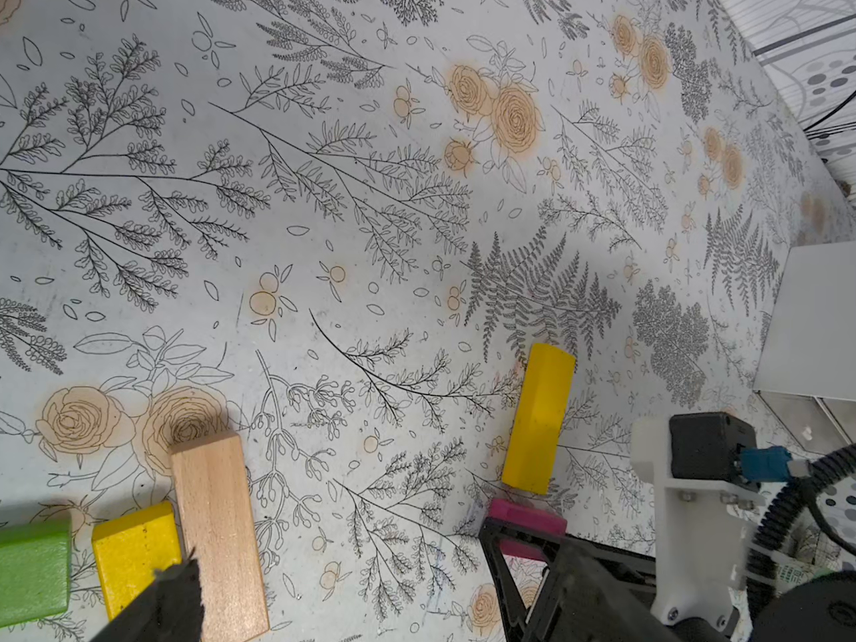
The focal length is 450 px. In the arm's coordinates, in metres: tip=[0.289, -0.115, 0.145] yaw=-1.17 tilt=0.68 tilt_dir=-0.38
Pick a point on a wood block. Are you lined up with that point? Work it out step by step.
Wood block: pixel (208, 466)
Spot straight below the gripper: (235, 445)
Error right in the image: about -0.012 m
Error up in the image: about -0.007 m
Image right, in the arm's axes = (cos(yaw), sin(yaw)) = (cos(-1.17), sin(-1.17)) = (0.390, -0.921)
Image up, in the arm's axes = (-sin(yaw), cos(yaw)) = (0.921, 0.390)
Move = error right * image right + error up * image up = -0.012 * (0.390, -0.921) + (-0.007) * (0.921, 0.390) = (-0.011, 0.008) m
Goal = tip + move = (0.289, -0.115) + (-0.011, 0.008) = (0.278, -0.107) m
Length of the move = sqrt((-0.011)^2 + 0.008^2) = 0.014 m
Lined up (within 0.02 m)? 0.014 < 0.02, so yes
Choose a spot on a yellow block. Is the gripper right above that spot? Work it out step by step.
Yellow block: pixel (549, 368)
Spot straight below the gripper: (235, 445)
Error right in the image: about 0.204 m
Error up in the image: about 0.022 m
Image right, in the arm's axes = (cos(yaw), sin(yaw)) = (cos(-1.17), sin(-1.17)) = (0.390, -0.921)
Image up, in the arm's axes = (-sin(yaw), cos(yaw)) = (0.921, 0.390)
Move = error right * image right + error up * image up = 0.204 * (0.390, -0.921) + 0.022 * (0.921, 0.390) = (0.100, -0.179) m
Goal = tip + move = (0.289, -0.115) + (0.100, -0.179) = (0.389, -0.294) m
Length of the move = sqrt(0.100^2 + (-0.179)^2) = 0.205 m
Lined up (within 0.02 m)? 0.205 >= 0.02, so no
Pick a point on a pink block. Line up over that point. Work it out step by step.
Pink block: pixel (532, 518)
Spot straight below the gripper: (235, 445)
Error right in the image: about 0.187 m
Error up in the image: about -0.067 m
Image right, in the arm's axes = (cos(yaw), sin(yaw)) = (cos(-1.17), sin(-1.17)) = (0.390, -0.921)
Image up, in the arm's axes = (-sin(yaw), cos(yaw)) = (0.921, 0.390)
Move = error right * image right + error up * image up = 0.187 * (0.390, -0.921) + (-0.067) * (0.921, 0.390) = (0.011, -0.198) m
Goal = tip + move = (0.289, -0.115) + (0.011, -0.198) = (0.300, -0.313) m
Length of the move = sqrt(0.011^2 + (-0.198)^2) = 0.198 m
Lined up before the move (within 0.02 m)? 0.198 >= 0.02, so no
